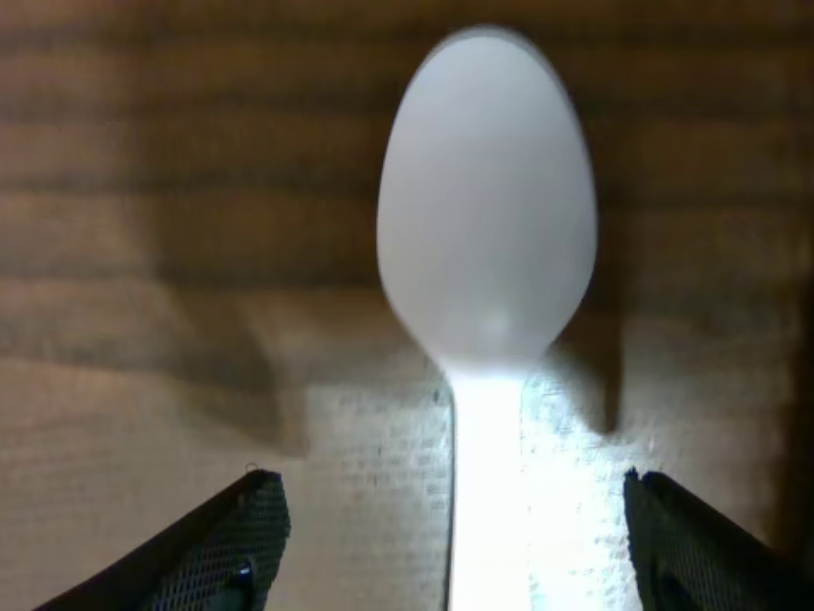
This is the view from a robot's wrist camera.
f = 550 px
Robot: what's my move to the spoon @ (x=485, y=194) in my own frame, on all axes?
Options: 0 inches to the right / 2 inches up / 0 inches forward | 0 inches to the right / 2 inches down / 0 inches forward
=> 0 inches to the right / 2 inches up / 0 inches forward
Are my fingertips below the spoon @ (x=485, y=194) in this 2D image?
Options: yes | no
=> yes
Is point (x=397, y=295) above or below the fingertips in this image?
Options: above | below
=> above
